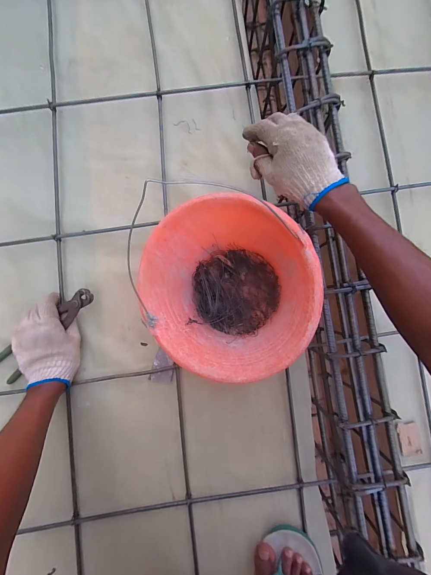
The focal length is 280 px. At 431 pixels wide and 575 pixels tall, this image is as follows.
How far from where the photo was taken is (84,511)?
0.48 m

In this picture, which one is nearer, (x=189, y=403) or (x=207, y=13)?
(x=189, y=403)

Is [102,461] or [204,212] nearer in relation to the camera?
[204,212]

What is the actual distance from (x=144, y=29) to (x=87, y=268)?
1.616ft

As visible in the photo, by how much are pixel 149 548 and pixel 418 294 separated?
1.918 feet

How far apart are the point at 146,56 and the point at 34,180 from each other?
1.088 feet

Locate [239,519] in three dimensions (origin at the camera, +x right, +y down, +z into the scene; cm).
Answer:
(4.2, 41.0, 49.8)

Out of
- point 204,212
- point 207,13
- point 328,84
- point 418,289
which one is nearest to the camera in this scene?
point 418,289

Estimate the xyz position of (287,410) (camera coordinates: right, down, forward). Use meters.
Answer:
(0.129, 0.222, 0.507)

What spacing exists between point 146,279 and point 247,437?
34.4 centimetres

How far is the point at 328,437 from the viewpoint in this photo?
0.53 meters

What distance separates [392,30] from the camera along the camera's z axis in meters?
0.57

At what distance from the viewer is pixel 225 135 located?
554mm

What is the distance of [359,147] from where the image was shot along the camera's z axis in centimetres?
54.7

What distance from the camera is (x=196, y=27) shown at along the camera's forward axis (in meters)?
0.56

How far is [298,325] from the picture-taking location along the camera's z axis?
375 millimetres

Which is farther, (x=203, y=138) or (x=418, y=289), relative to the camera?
(x=203, y=138)

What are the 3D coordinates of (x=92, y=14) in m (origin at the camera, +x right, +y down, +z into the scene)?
(-0.246, -0.544, 0.562)

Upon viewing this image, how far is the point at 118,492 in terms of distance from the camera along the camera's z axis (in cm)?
48.8

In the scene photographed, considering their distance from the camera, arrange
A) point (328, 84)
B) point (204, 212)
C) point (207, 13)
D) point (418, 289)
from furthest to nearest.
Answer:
point (207, 13) > point (328, 84) > point (204, 212) > point (418, 289)

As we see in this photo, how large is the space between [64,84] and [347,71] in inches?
21.44

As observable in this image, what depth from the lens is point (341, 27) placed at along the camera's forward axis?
541mm

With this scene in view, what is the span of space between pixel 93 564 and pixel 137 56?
0.94 meters
